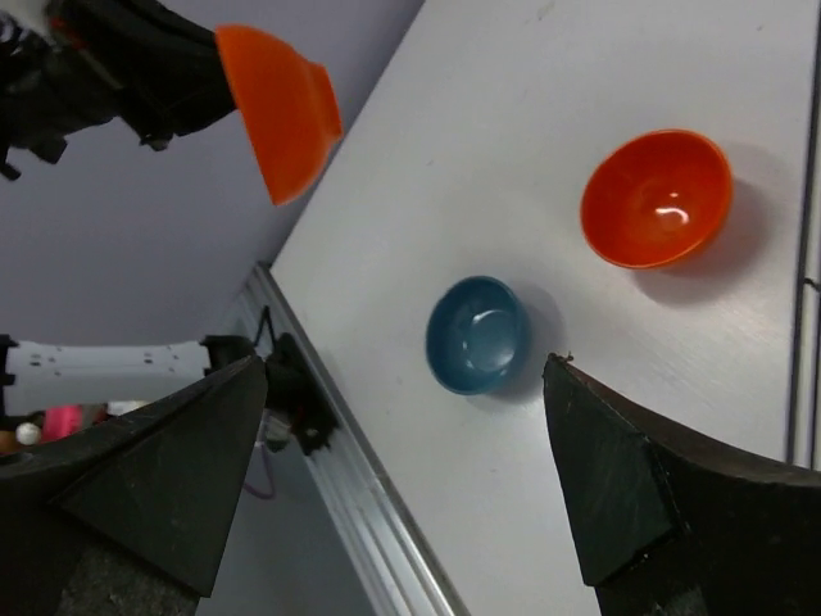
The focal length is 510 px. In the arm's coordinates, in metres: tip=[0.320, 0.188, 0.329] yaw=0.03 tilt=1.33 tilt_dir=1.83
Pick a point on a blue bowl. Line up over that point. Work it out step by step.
Blue bowl: pixel (479, 335)
Spot straight below the gripper: (705, 444)
Error right in the image: about -0.194 m
Error up in the image: about 0.122 m
Image right, in the arm's axes = (cos(yaw), sin(yaw)) = (cos(0.03), sin(0.03)) = (1.000, 0.030)
Image up, in the arm's axes = (-sin(yaw), cos(yaw)) = (-0.030, 1.000)
Move = error right * image right + error up * image up = -0.194 * (1.000, 0.030) + 0.122 * (-0.030, 1.000) = (-0.198, 0.116) m
New position = tip + move = (0.320, 0.188) + (-0.198, 0.116) = (0.122, 0.304) m
Distance to move = sqrt((-0.198)^2 + 0.116^2) = 0.229 m
Lined up already (within 0.02 m)? 0.229 >= 0.02, so no
